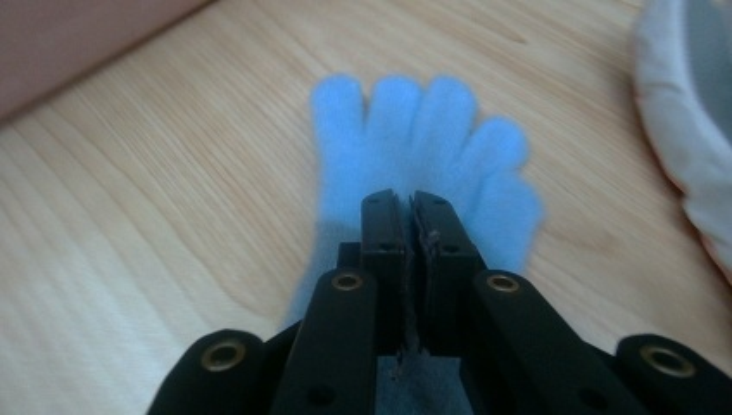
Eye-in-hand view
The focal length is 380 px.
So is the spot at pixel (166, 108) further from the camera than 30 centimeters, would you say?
no
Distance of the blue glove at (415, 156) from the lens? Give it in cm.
about 11.6 centimeters
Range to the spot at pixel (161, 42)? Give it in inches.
about 6.5 inches
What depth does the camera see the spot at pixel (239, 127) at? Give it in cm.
about 14.4 centimeters
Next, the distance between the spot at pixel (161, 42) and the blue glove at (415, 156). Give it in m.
about 0.130 meters
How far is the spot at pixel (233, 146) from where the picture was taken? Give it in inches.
about 5.5 inches
